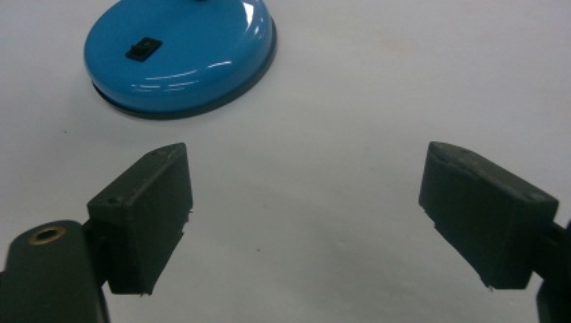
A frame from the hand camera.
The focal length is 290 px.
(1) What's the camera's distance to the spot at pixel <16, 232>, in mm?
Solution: 161mm
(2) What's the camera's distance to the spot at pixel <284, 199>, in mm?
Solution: 159mm
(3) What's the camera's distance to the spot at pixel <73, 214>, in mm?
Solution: 163mm
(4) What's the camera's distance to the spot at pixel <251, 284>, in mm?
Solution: 137mm
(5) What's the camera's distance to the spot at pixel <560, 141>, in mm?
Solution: 164mm
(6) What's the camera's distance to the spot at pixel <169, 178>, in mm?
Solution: 81mm
